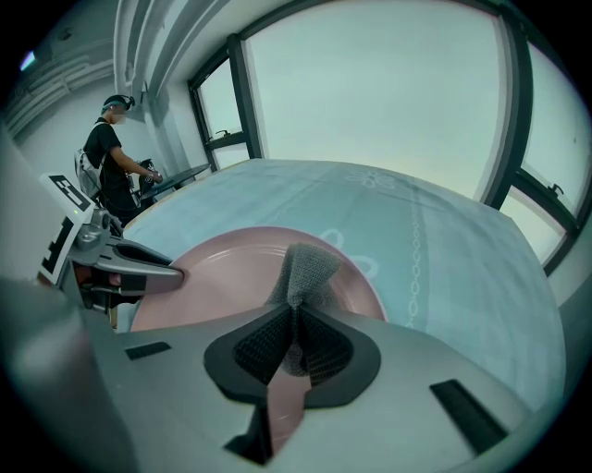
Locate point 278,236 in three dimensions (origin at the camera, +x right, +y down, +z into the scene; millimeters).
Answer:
(-22, 2, 181)

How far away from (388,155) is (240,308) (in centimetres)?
90.7

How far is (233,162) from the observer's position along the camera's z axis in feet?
4.757

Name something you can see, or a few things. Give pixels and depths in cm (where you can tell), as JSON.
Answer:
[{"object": "windows", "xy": [223, 101]}, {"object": "person", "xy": [111, 158]}, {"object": "grey cloth", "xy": [305, 268], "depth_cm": 10.7}]

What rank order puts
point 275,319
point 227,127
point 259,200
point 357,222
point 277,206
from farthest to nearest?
point 227,127, point 259,200, point 277,206, point 357,222, point 275,319

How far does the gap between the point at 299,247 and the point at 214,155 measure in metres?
2.162

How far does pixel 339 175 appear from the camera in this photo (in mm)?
404

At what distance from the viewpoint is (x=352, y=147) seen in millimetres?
711

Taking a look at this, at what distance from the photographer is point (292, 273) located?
107 millimetres

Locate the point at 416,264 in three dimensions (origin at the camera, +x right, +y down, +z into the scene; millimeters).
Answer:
(161, 40, 149)

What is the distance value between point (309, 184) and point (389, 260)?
0.283 m

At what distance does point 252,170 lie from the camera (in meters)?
0.562

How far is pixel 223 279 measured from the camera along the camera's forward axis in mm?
160

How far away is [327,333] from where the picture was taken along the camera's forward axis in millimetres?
70

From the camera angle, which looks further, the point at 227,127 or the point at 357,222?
the point at 227,127

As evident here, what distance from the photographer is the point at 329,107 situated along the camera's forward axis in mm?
633

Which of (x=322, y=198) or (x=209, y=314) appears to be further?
(x=322, y=198)

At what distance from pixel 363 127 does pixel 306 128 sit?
1.221 feet
